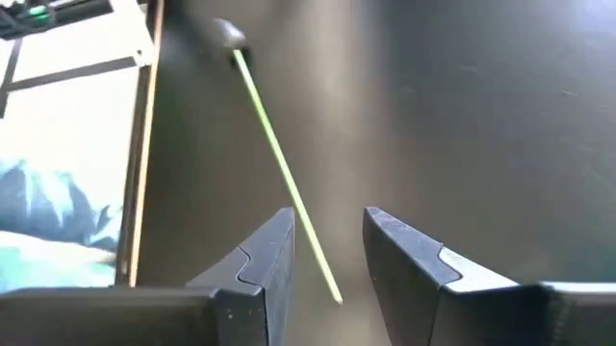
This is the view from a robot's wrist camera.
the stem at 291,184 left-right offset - 1.0 in to the left
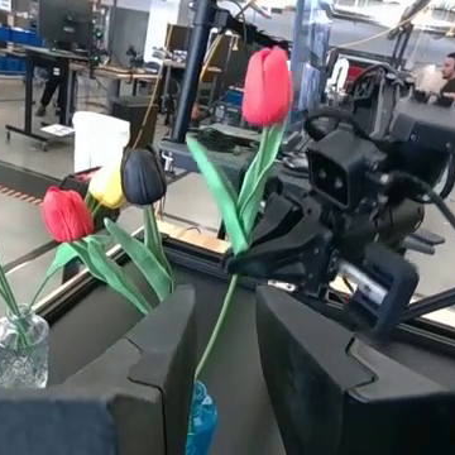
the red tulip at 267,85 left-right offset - 1.5 in to the right
